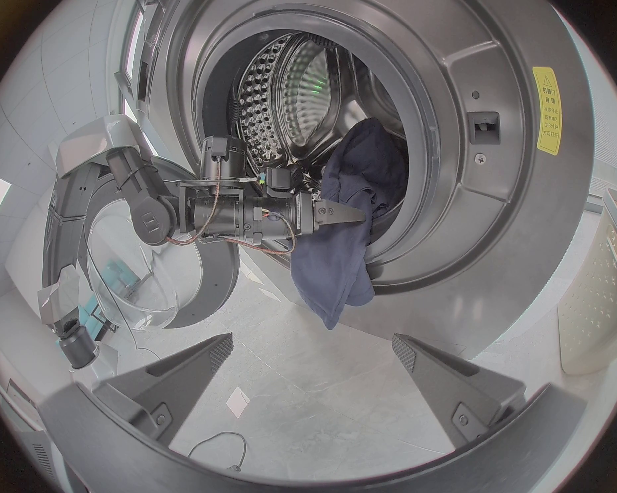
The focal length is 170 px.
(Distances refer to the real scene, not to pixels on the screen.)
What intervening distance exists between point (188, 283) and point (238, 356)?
402mm

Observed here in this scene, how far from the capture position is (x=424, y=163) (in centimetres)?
10.2

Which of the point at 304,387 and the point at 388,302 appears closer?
the point at 388,302

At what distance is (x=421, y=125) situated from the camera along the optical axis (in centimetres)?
8.4

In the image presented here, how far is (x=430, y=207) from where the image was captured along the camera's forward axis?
122 mm

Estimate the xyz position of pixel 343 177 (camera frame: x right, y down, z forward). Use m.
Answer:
(0.062, -0.123, 0.288)

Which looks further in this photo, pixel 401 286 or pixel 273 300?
pixel 273 300

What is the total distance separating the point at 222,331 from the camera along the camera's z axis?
68.0 cm

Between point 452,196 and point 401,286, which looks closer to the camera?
point 452,196

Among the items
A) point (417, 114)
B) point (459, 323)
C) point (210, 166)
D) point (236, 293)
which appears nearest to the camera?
point (417, 114)

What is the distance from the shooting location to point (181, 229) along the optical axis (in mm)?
163

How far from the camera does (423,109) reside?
0.252 feet

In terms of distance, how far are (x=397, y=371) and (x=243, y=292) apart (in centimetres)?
74.3

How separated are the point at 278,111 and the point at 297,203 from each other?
410 mm

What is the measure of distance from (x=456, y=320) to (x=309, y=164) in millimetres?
520

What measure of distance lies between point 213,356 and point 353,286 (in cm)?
19.1

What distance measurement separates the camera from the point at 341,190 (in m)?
0.287

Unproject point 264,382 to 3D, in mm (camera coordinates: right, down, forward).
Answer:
(-138, 425, 438)

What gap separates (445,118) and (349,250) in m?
0.173

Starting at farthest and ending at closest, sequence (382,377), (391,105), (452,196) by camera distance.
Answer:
1. (382,377)
2. (391,105)
3. (452,196)

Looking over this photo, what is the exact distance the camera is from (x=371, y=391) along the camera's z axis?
0.319m

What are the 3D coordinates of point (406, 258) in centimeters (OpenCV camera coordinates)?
(11.0, 1.3, 17.6)

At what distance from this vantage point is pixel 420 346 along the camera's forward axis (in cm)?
7.1
